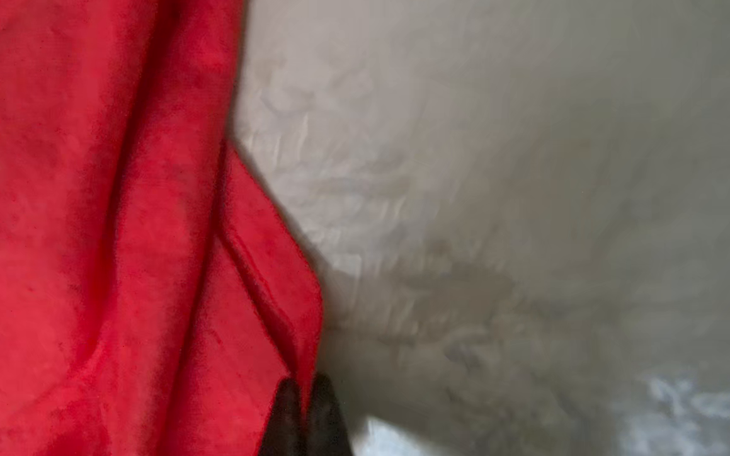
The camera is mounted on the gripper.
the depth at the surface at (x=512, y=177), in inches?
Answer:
Looks like 3.4 in.
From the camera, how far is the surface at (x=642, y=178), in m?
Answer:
About 0.080 m.
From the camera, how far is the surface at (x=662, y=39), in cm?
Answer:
Roughly 7.4 cm.
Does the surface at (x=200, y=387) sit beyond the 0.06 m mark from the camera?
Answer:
yes
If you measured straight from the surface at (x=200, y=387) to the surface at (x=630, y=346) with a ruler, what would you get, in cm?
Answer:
Around 9.5 cm, point to point.
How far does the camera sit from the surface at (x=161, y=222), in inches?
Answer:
3.8 in.
